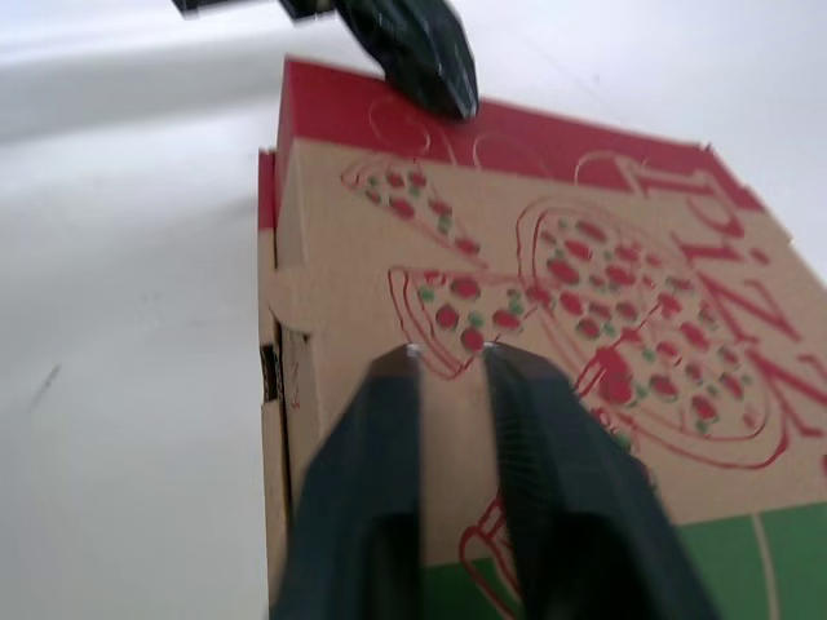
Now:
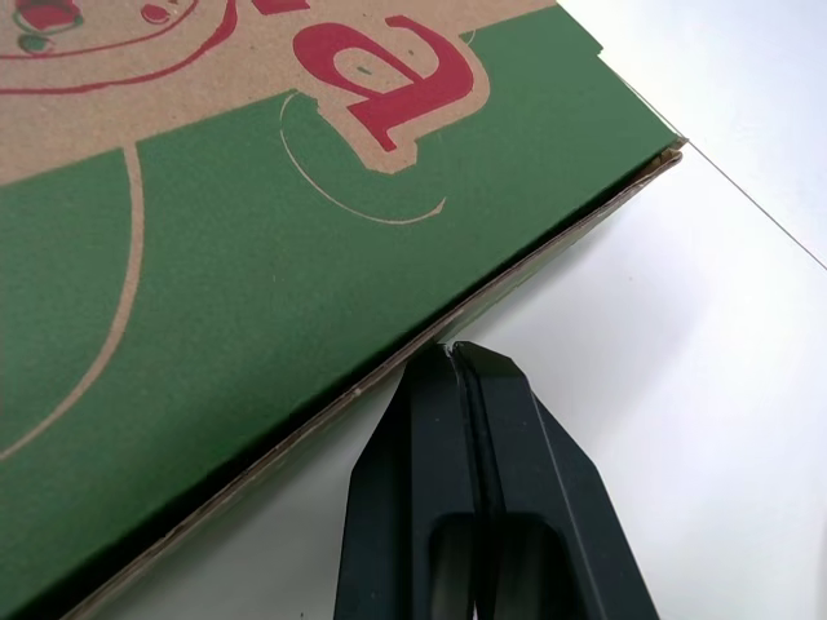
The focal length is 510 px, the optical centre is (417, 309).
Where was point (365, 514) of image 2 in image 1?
on the gripper
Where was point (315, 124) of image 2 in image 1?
out of view
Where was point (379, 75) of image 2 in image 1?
out of view
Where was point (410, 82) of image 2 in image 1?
out of view
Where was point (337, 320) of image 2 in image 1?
out of view
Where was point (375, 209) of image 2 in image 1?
out of view
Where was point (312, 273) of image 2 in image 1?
out of view
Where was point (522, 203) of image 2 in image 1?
out of view
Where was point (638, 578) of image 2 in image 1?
on the gripper
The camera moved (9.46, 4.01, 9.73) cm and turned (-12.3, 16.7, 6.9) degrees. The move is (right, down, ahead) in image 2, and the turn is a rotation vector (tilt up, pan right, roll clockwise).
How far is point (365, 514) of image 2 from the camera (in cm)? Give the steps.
Same point in image 1: it moves with the camera, so can't triangulate
Depth ≈ 6.3 cm
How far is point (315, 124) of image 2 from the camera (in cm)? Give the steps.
Same point in image 1: out of view, so can't triangulate
Depth ≈ 8.5 cm
